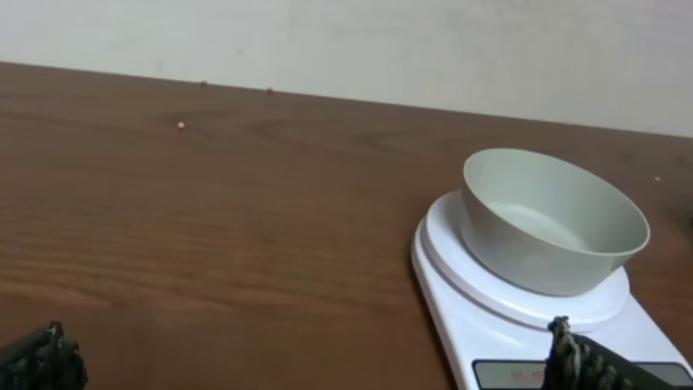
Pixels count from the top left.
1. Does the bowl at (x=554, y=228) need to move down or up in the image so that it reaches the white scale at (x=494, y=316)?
down
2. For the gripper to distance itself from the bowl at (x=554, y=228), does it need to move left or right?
left
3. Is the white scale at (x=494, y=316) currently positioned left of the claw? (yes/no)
No
